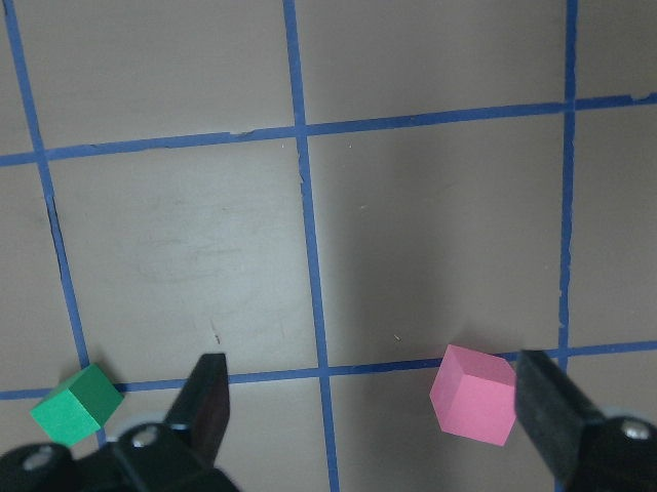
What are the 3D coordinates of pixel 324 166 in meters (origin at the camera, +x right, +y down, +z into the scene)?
(-0.011, -0.070, 0.434)

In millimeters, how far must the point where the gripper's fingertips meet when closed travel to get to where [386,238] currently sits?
295

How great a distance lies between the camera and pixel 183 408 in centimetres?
11.2

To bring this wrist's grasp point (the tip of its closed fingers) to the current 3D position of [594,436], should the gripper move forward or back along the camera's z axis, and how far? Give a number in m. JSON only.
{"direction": "back", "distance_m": 0.055}

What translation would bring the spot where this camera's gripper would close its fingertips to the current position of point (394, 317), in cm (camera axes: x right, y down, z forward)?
(4.5, 3.2, 30.8)

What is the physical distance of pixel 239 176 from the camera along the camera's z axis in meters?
0.436

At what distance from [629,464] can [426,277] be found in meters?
0.372

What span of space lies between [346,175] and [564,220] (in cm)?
20.6

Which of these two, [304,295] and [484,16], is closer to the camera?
[484,16]

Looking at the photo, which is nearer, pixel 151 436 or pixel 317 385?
pixel 151 436

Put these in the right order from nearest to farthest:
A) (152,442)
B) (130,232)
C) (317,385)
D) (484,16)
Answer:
(152,442)
(484,16)
(130,232)
(317,385)

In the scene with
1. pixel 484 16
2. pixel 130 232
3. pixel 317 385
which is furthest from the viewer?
pixel 317 385

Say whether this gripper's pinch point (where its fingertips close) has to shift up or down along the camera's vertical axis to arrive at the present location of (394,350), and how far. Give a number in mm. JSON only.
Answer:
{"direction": "down", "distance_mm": 66}

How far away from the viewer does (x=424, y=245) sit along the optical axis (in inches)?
17.73

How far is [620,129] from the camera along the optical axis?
1.399 ft

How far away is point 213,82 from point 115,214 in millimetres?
152

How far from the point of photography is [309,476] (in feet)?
1.667

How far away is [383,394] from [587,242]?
24.6 centimetres

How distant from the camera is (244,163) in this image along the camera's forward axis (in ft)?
1.423

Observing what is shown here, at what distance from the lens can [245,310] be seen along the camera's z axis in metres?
0.466

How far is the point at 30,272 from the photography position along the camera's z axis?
45.8cm

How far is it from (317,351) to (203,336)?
11.3cm

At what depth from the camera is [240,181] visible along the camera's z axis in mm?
438

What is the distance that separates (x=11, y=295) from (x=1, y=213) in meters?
0.081

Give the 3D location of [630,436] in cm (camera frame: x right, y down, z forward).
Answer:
(5.9, 3.8, 9.5)

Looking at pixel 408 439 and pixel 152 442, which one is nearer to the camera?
pixel 152 442

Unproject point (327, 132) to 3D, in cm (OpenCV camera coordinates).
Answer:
(-0.8, -9.9, 42.7)
